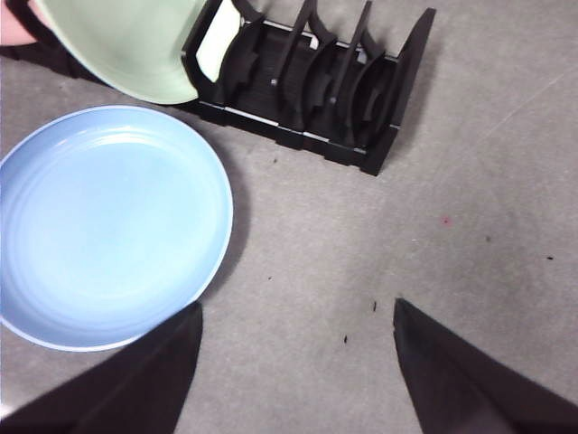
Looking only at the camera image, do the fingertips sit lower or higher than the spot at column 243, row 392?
In the camera image, the fingertips appear higher than the spot at column 243, row 392.
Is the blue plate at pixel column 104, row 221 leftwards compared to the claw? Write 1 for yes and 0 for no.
1
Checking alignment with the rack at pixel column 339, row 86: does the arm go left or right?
Right, no doubt.
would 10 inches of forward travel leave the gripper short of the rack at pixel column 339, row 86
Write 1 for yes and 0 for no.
0
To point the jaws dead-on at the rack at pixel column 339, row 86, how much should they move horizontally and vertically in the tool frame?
Move 1.2 inches right and 2.1 inches up.
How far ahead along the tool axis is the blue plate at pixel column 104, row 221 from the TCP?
8.3 inches along the approach axis.
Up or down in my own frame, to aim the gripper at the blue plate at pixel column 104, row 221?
Move down.
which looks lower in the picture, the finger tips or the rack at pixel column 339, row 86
The finger tips are lower in the picture.
